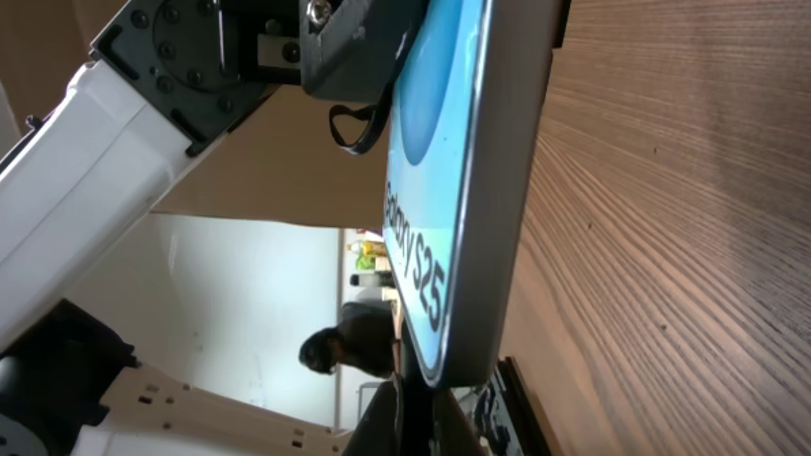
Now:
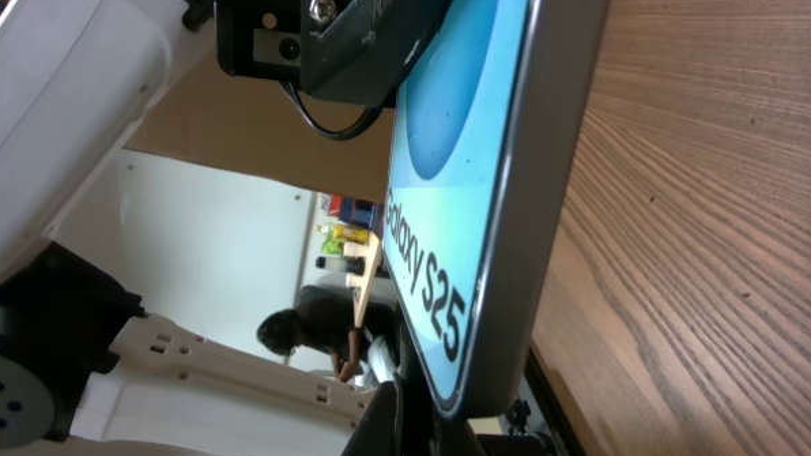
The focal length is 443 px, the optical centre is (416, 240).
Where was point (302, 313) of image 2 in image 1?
[344, 330]
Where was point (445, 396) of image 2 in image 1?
on the gripper
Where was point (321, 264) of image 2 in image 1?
[356, 282]
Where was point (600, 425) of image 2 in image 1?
[570, 451]
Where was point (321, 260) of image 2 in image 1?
[355, 278]
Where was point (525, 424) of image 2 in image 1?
[506, 449]
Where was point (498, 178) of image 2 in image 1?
moved
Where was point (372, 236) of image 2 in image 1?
hidden
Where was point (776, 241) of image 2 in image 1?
[681, 273]
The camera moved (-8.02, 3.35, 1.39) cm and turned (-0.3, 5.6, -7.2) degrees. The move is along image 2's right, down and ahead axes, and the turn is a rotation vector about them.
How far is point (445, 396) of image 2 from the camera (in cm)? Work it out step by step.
Same point in image 1: it moves with the camera, so can't triangulate
Depth ≈ 5.5 cm
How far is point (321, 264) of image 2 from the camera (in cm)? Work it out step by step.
Same point in image 1: (356, 282)
Lens distortion: small
With the camera's turn undone = (356, 282) rotated by (0.3, -5.6, 7.2) degrees = (307, 270)
Shift in x = 307 - 321 = -14 px
Pixels from centre = 307 - 416 = -109 px
Depth = (focal length × move right - pixels from centre × move ahead) / shift = (443 × (-8.02) - (-109) × 1.39) / (-14) = (-3552.86 - (-151.51)) / (-14) = -3401.35 / (-14) = 243.0 cm
